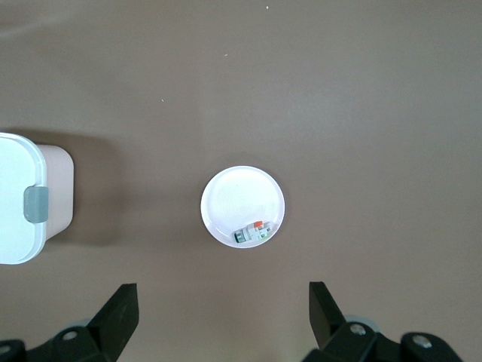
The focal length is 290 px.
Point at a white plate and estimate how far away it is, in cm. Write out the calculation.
Position in the image: (242, 196)
Edge pixels: (200, 207), (284, 207)
Span in the image = 284 - 200 = 84 px
Actual span ~ 18.5 cm
Distance = focal length * actual span / span in the image = 290 * 18.5 / 84 = 63.9 cm
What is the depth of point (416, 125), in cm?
62.7
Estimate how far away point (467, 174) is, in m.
0.636
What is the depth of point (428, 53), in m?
0.607
